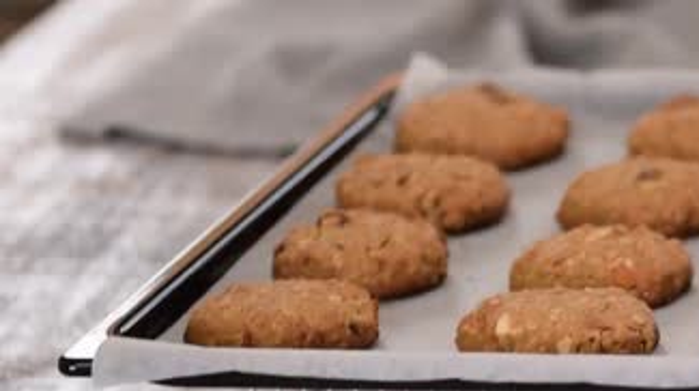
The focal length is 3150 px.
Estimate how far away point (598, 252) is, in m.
1.16
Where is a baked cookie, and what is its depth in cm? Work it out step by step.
Position in the image: (560, 323)
Opposite edges: (459, 325), (654, 323)
Size in the image = sqrt((654 - 459)^2 + (325 - 323)^2) = 195 px
Real size: about 6.7 cm
Distance from the camera = focal length * real size / size in the image = 3150 * 6.7 / 195 = 108.2 cm
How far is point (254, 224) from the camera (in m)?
1.19
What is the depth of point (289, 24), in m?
1.50
